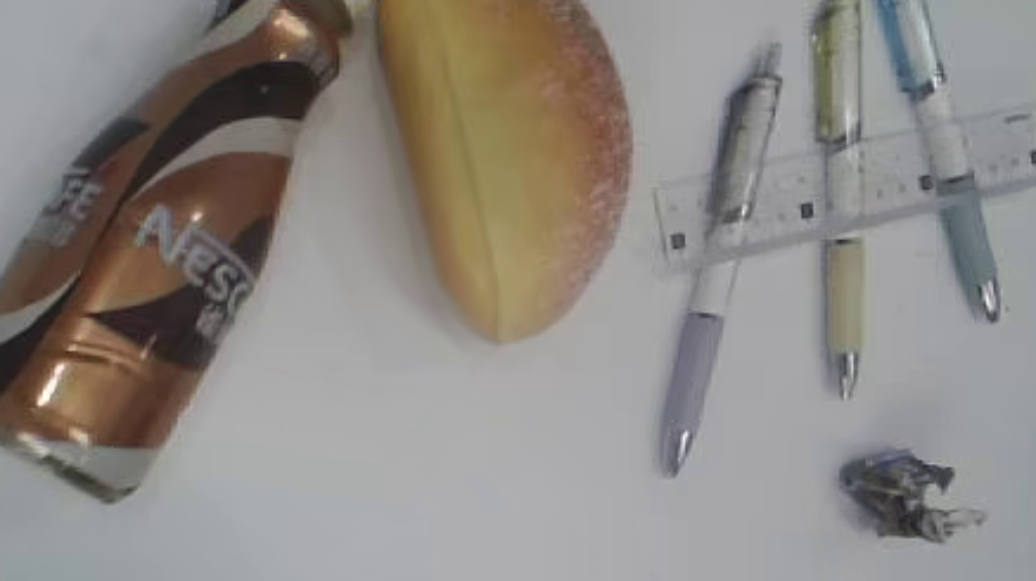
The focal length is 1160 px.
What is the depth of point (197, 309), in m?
0.30
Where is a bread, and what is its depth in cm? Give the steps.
Location: (508, 98)
Endpoints: (408, 151), (621, 95)
Size in pixels = sqrt((621 - 408)**2 + (151 - 95)**2) = 220 px
True size ~ 6.0 cm
Depth = focal length * true size / size in pixels = 1160 * 6.0 / 220 = 31.6 cm
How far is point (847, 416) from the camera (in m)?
0.42
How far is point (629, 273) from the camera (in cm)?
39.2
